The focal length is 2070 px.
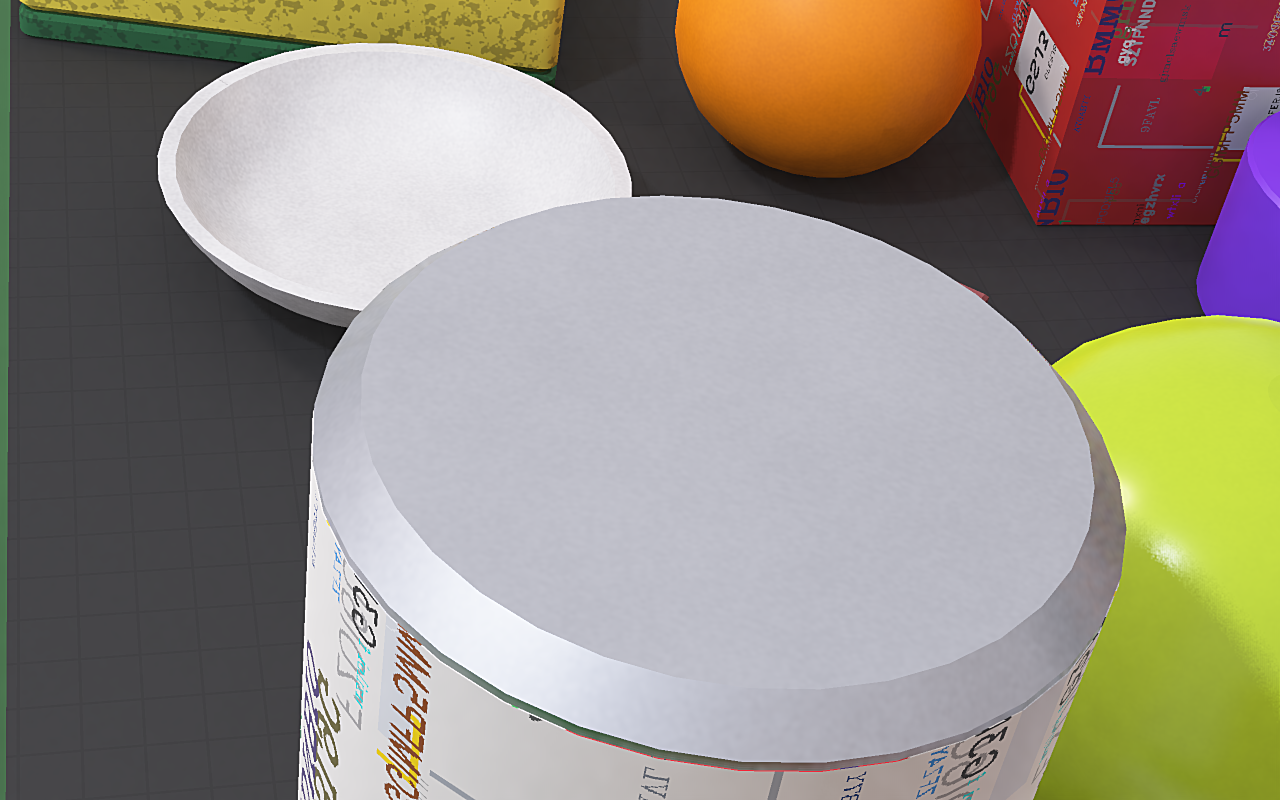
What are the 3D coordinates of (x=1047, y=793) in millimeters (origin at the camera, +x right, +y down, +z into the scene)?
(51, 50, 261)

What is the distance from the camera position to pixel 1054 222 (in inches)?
16.23

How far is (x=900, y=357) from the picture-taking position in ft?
0.64

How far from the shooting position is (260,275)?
0.34 m

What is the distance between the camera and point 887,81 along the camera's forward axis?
38.2 centimetres

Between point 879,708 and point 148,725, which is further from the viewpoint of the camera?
point 148,725

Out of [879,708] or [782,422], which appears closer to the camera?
[879,708]

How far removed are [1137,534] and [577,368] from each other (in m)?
0.09

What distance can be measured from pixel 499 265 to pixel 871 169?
21.7 centimetres

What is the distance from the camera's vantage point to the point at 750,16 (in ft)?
1.25

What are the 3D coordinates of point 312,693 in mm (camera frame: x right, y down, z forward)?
(-30, 27, 192)

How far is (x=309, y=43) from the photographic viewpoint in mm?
418

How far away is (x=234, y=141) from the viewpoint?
0.38 m

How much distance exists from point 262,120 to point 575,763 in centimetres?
24.5

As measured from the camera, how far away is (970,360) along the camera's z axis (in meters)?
0.20

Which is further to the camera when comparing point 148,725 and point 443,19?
point 443,19

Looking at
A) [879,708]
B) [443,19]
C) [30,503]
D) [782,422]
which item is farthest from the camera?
[443,19]

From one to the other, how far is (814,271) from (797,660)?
2.05 inches

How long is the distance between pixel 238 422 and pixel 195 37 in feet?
0.36

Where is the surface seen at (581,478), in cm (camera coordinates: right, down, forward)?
(-0.5, 0.7, 17.6)

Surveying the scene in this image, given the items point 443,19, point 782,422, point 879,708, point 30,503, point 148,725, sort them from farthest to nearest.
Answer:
1. point 443,19
2. point 30,503
3. point 148,725
4. point 782,422
5. point 879,708

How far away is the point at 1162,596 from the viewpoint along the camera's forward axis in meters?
0.24
